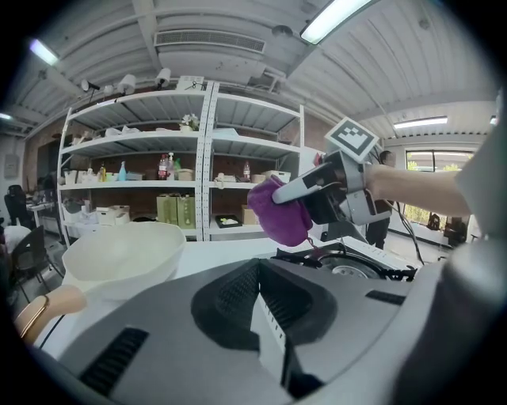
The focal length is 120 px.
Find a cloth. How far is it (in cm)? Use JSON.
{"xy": [286, 222], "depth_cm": 20.1}
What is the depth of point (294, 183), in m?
0.176
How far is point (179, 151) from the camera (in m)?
1.336
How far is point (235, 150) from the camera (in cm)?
140.6
